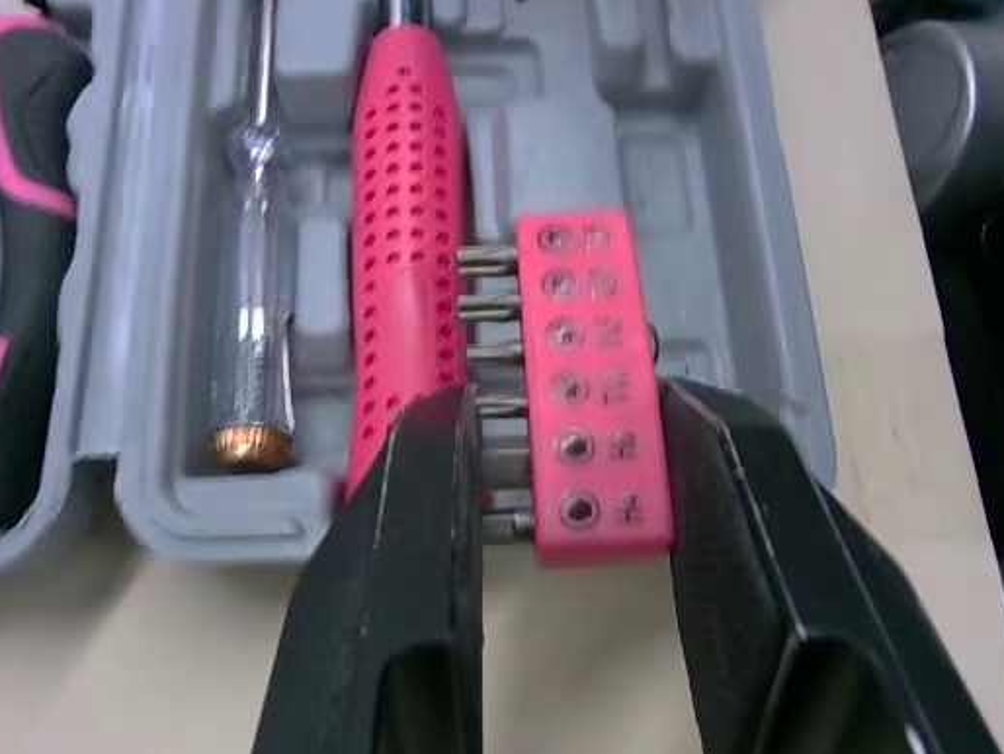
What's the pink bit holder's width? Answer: 0.016 m
